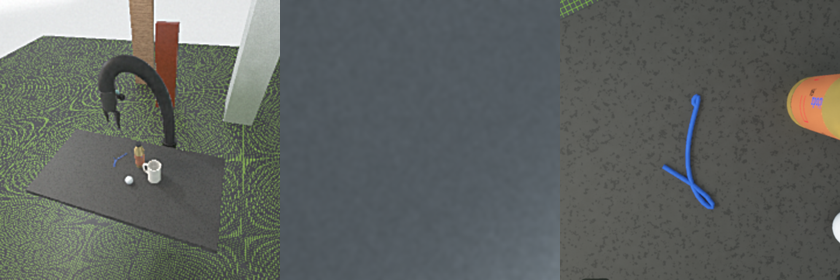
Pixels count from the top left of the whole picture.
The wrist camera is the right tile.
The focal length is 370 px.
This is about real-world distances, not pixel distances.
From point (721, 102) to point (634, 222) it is 16 cm.
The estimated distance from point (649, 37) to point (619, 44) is 3 cm.
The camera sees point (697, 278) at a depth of 41 cm.
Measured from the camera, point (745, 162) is 40 cm away.
